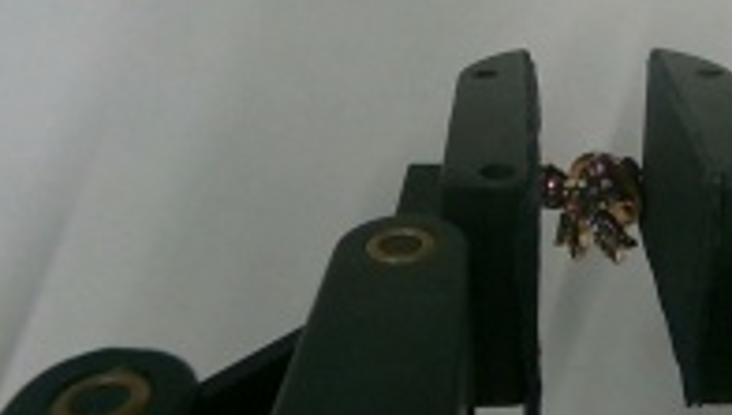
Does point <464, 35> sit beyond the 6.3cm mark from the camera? Yes
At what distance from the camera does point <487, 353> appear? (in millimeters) ~85mm
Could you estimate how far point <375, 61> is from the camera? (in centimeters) ~13.8cm
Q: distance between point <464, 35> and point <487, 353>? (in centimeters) ~6.7cm
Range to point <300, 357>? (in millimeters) ~66mm
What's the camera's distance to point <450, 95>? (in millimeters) ~135mm
